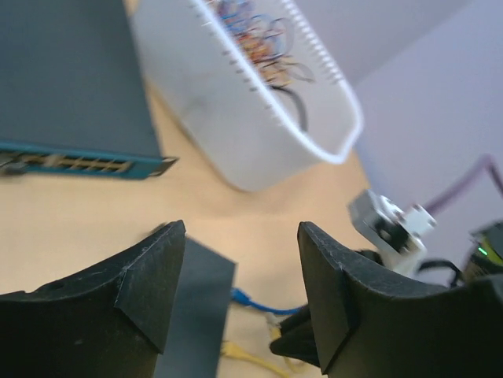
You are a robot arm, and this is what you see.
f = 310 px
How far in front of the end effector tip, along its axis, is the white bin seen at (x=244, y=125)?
20.0 cm
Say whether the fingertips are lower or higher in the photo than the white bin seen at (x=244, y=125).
lower
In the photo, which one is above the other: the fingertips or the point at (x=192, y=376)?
the fingertips
